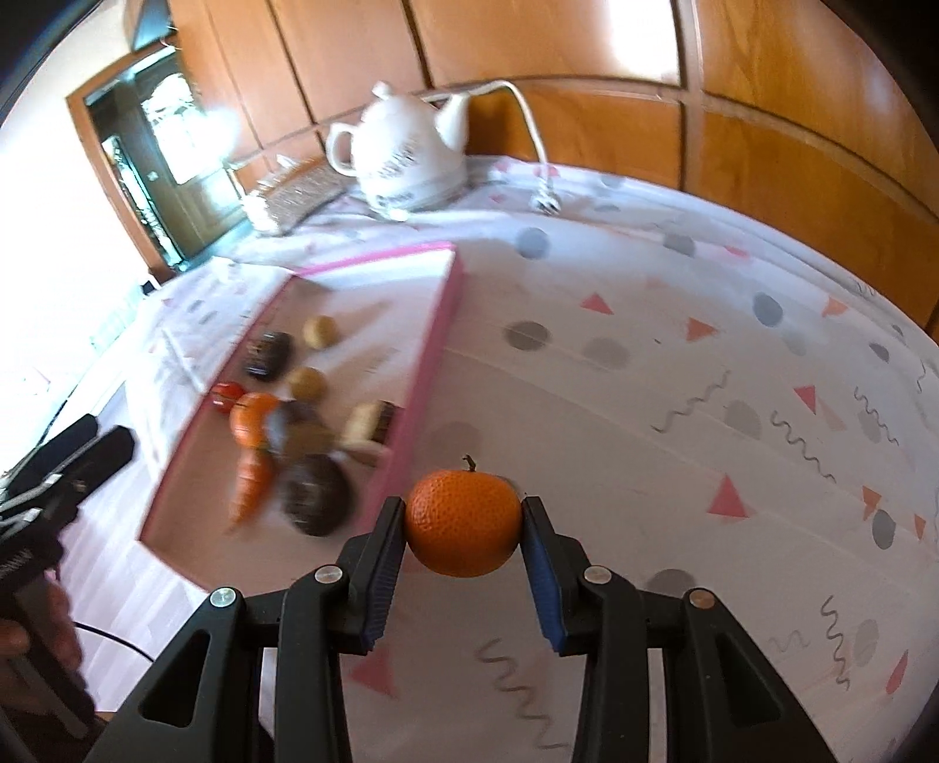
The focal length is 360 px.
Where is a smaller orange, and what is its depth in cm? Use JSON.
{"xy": [461, 517], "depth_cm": 10.3}
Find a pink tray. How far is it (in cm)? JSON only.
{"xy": [392, 303], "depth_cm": 29.5}
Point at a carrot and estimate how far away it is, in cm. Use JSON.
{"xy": [256, 465], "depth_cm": 19.5}
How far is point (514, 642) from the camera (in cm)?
13.4
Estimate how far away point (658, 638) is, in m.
0.06
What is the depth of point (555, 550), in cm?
8.6
